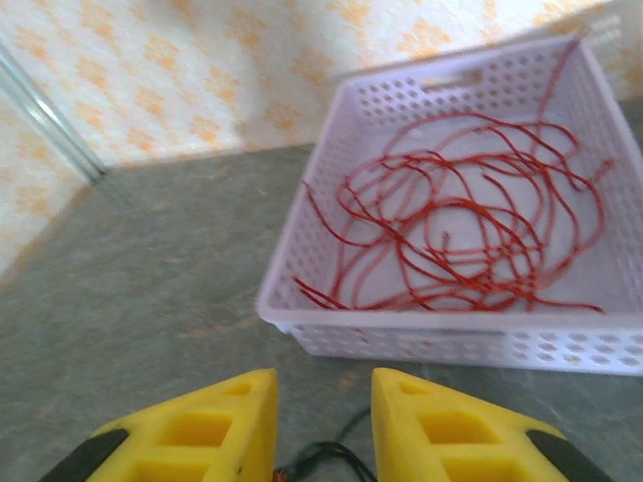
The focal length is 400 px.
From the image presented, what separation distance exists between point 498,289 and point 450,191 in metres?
0.128

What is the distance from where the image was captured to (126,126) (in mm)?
680

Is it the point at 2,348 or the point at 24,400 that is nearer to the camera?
the point at 24,400

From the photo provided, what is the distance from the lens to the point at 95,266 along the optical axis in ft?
1.763

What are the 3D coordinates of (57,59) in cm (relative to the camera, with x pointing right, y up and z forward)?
(-41.0, 28.2, 61.4)

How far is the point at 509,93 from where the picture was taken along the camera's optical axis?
0.440m

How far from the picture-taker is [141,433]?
63 mm

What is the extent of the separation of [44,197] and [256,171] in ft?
1.394

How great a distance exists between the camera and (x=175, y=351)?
0.389 meters

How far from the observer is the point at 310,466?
10.89 inches

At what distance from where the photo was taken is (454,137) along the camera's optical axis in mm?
460

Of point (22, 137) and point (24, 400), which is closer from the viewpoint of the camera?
point (24, 400)

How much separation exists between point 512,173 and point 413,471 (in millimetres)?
393

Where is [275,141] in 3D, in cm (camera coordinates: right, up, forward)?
(-7.1, 15.2, 60.9)

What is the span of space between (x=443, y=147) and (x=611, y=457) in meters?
0.326

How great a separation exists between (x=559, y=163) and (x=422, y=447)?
40.5 centimetres

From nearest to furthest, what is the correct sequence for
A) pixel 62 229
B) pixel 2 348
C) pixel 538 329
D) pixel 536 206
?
pixel 538 329
pixel 536 206
pixel 2 348
pixel 62 229

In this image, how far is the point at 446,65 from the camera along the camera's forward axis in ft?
1.438

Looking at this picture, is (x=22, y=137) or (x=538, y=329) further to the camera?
(x=22, y=137)

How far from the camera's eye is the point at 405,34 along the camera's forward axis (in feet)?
1.477

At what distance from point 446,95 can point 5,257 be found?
717mm

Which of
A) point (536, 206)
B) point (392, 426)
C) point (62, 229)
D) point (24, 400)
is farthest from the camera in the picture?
point (62, 229)

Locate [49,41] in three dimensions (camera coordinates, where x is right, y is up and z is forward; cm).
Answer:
(-40.8, 30.0, 59.3)
